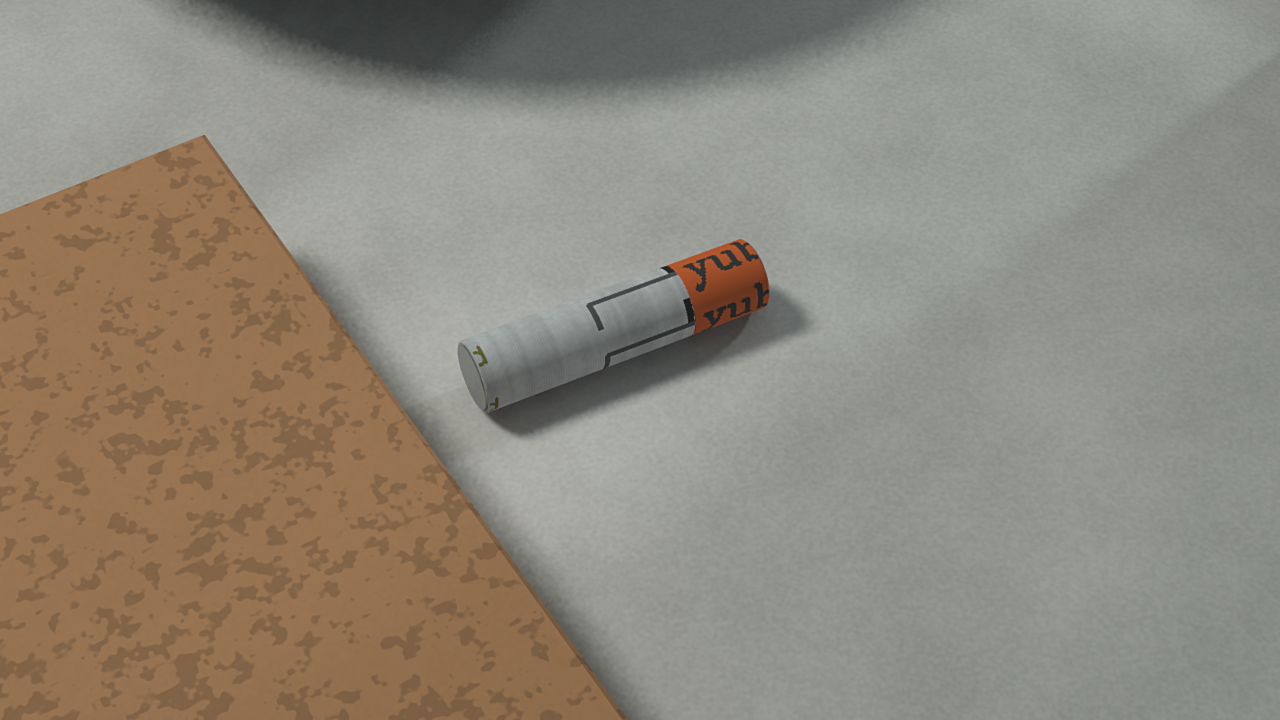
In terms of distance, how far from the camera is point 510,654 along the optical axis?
21.1 cm

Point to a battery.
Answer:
(612, 325)

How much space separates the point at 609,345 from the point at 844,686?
5.8cm

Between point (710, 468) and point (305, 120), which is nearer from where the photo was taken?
point (710, 468)

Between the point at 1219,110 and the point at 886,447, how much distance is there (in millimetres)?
91

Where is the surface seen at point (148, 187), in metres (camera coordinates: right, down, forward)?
(-0.067, -0.024, 0.259)

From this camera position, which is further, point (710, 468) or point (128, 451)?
point (710, 468)

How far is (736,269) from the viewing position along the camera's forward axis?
265 millimetres

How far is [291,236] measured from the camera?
11.13 inches

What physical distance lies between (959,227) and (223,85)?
0.12 metres

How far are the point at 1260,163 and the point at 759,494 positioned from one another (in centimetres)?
10.4

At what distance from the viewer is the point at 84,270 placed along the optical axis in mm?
249

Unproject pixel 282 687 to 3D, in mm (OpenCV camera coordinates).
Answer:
(-39, 36, 208)

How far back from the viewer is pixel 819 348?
0.27m

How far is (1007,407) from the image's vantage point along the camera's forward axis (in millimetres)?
262

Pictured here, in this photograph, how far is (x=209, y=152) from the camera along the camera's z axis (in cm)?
26.4

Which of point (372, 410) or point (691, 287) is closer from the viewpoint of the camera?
point (372, 410)

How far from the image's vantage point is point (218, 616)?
8.42 inches
